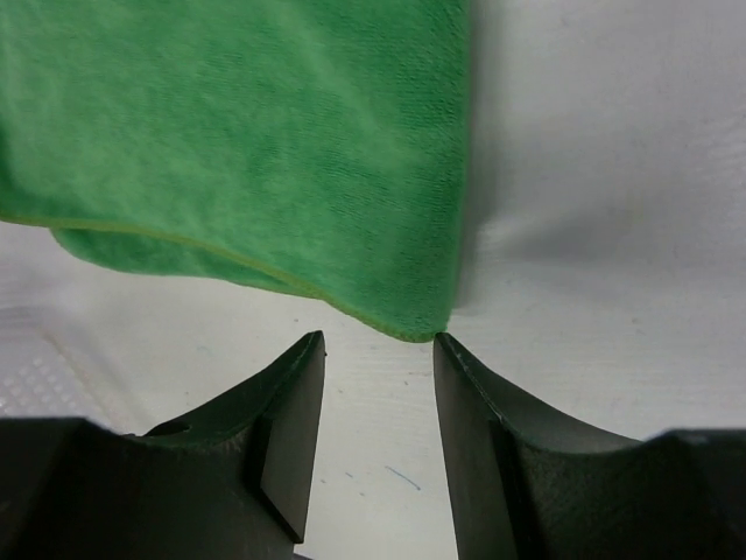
Question: Determine the axial distance between the fingertips and the green towel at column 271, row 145.
A) 7.0 cm B) 14.8 cm
Answer: A

Question: If I wanted my jaws lined up with the green towel, how far would I slide sideways?
A) left by 4.1 cm B) right by 4.1 cm
Answer: A

